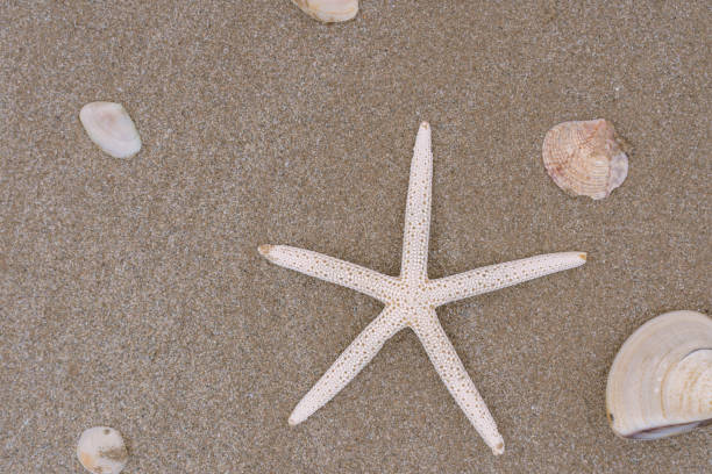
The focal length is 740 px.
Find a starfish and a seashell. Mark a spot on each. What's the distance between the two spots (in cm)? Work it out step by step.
Starfish: pixel (414, 301), depth ~ 25.7 cm
Seashell: pixel (585, 158), depth ~ 26.9 cm
Difference across the image ~ 8.1 cm
Depth difference = 26.9 - 25.7 = 1.2 cm
Total distance = sqrt(difference across the image**2 + depth difference**2) = sqrt(8.1**2 + 1.2**2) = 8.2 cm
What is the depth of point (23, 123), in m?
0.281
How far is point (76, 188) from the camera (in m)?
0.280
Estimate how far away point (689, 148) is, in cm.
27.6
